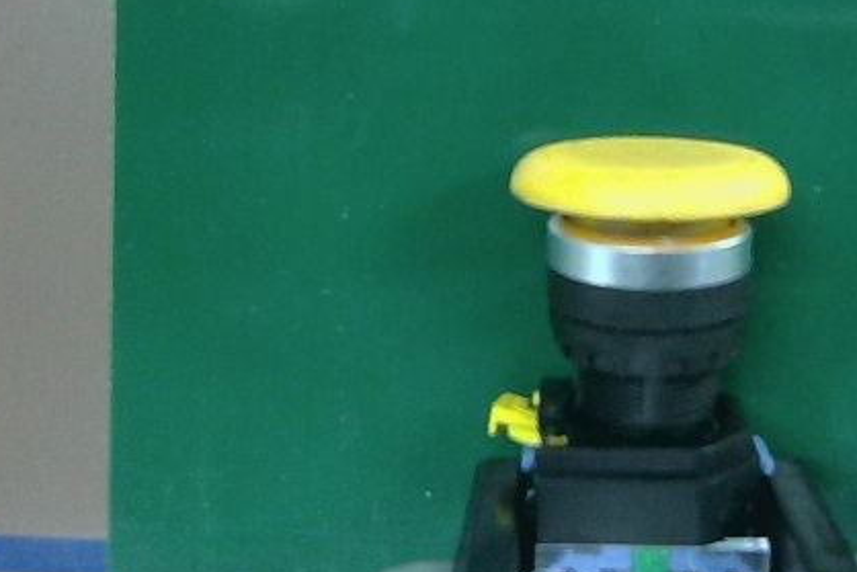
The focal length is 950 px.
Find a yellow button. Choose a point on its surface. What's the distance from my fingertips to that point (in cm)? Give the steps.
Where the fingertips would meet: at (638, 515), depth ≈ 16.0 cm
Yellow button: at (675, 181), depth ≈ 12.8 cm
Forward = object depth - fingertip depth = 12.8 - 16.0 = -3.2 cm
Right of the fingertips ≈ 0.3 cm
Down from the fingertips ≈ -5.6 cm
Straight-line distance = √(forward² + right² + down²) = √((-3.2)² + 0.3² + (-5.6)²) = 6.5 cm
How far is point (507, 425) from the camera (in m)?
0.15
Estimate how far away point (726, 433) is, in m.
0.14
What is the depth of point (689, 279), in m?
0.13
